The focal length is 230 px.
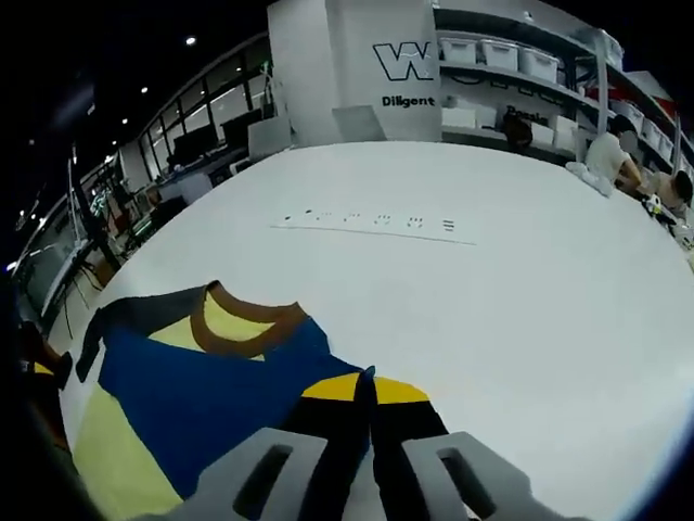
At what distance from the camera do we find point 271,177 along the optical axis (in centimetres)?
55.1

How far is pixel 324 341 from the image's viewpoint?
0.164 metres

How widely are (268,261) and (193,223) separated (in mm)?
330

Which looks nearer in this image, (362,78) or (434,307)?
(434,307)

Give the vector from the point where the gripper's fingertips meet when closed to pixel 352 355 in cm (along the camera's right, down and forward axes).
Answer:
(-1.6, 0.5, 3.0)

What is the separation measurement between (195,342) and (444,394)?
0.216 metres

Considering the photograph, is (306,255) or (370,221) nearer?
(306,255)

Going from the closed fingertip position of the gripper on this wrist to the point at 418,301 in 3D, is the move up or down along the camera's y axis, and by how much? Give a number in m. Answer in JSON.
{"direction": "up", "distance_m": 0.031}

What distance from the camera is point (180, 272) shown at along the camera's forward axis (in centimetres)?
27.1

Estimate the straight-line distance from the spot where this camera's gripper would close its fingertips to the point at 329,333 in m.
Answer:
0.059

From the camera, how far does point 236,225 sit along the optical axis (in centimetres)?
35.2

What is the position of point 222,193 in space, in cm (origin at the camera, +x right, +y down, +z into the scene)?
(-39.2, -22.5, 54.2)

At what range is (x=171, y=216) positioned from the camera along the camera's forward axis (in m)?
1.743

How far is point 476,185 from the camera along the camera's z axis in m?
0.366

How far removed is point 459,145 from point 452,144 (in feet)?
0.080

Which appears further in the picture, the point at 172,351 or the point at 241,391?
the point at 172,351

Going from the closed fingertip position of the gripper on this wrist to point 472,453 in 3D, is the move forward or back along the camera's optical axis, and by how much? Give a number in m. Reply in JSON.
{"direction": "back", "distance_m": 0.082}

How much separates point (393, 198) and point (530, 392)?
0.314 meters

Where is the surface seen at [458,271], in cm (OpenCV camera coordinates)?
(9.5, 0.0, 20.7)

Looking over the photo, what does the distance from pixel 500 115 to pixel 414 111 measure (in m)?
0.860

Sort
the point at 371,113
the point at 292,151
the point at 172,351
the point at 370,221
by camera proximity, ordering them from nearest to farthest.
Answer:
1. the point at 172,351
2. the point at 370,221
3. the point at 292,151
4. the point at 371,113

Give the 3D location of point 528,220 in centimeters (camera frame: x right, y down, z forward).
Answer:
(24.8, -7.6, 26.4)

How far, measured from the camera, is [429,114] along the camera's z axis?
181.7 centimetres

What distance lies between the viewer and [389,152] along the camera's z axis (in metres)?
0.589

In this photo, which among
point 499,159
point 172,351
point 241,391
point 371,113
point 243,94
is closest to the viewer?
point 241,391

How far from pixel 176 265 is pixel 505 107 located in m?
2.626

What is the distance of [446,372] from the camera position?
138 mm
